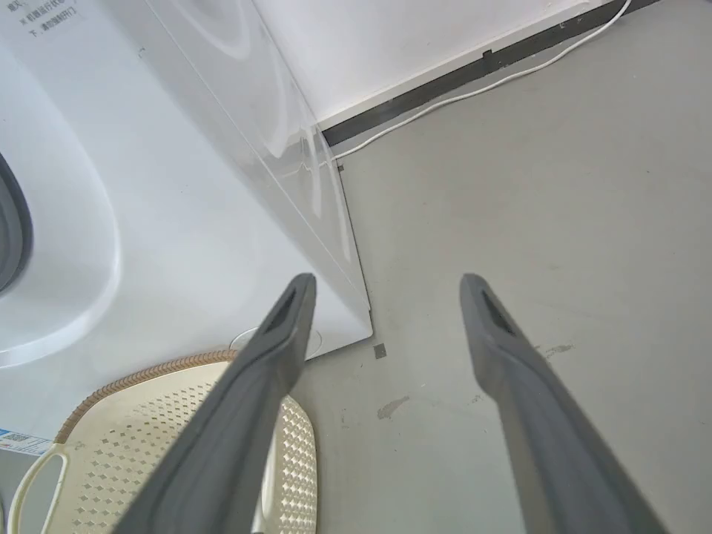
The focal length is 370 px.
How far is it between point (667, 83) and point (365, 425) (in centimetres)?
75.8

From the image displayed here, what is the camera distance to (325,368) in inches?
20.91

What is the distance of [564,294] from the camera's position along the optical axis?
45.9 centimetres

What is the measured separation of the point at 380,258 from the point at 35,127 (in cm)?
45.6

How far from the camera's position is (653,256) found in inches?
17.23

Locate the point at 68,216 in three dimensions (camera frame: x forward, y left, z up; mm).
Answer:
(305, 237, 42)

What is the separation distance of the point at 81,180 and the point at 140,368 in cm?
26.2

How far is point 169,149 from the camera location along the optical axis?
10.04 inches

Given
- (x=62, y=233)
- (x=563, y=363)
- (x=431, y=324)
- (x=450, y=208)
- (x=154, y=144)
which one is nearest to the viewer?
(x=154, y=144)

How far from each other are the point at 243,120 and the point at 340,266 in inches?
8.04

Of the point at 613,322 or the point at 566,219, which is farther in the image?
the point at 566,219

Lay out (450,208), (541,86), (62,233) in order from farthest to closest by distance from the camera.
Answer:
(541,86) > (450,208) > (62,233)

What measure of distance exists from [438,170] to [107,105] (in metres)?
0.554

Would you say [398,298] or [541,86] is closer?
[398,298]

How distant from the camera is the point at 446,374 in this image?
461 mm

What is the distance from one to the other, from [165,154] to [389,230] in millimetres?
432

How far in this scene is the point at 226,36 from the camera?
1.266ft

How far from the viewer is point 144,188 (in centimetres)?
27.5

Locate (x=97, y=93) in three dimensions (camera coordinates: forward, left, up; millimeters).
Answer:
(222, 157, 105)

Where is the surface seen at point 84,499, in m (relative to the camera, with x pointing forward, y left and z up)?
(0.443, 0.329, -0.282)

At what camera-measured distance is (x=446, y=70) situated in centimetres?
75.9

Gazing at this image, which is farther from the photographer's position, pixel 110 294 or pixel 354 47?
pixel 354 47

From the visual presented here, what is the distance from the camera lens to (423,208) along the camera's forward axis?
64.1cm
